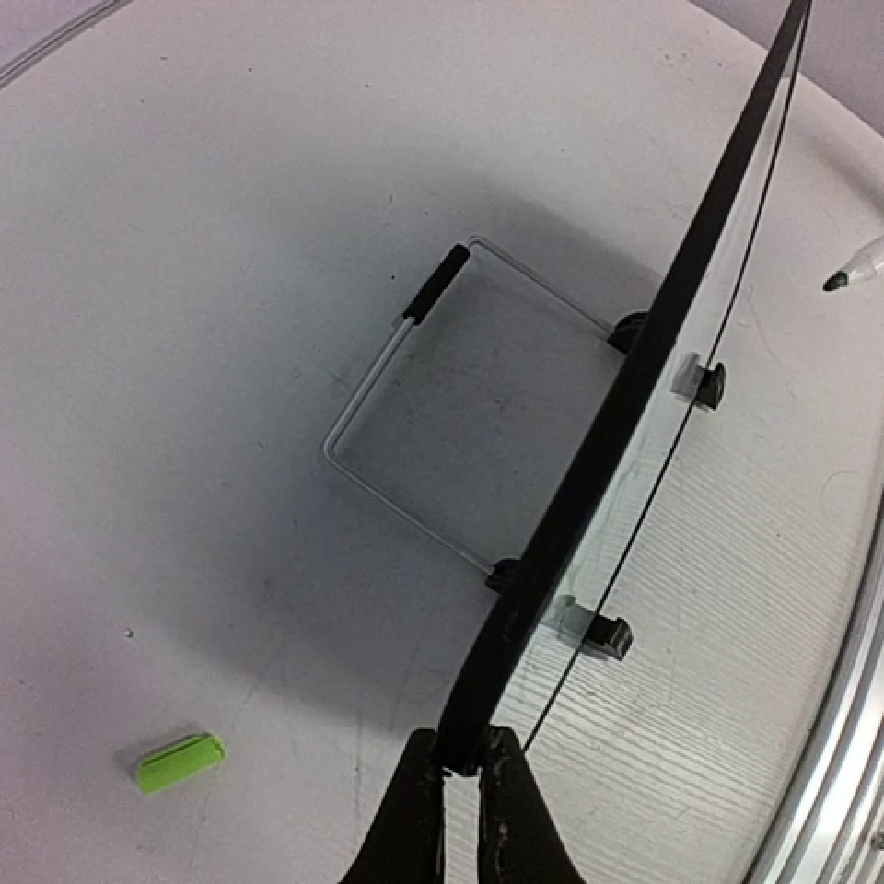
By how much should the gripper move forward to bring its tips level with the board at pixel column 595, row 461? 11 mm
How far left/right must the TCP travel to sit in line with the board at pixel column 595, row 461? right by 17 mm
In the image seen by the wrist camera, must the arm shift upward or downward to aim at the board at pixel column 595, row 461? up
